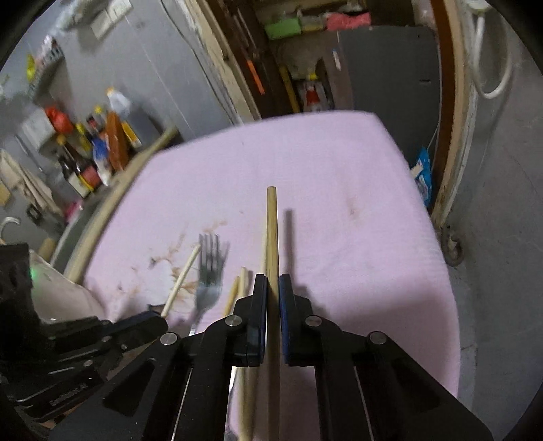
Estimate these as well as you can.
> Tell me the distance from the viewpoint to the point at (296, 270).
14.9 cm or so.
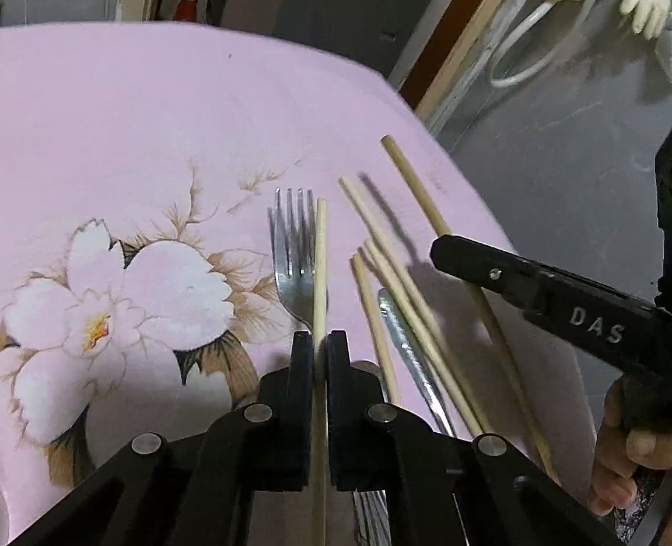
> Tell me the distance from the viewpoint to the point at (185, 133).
18.8 cm or so.
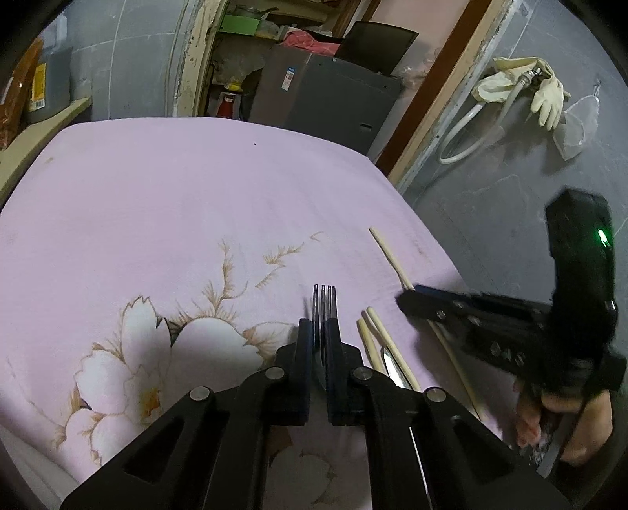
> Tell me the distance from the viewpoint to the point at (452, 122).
59.6 cm or so.
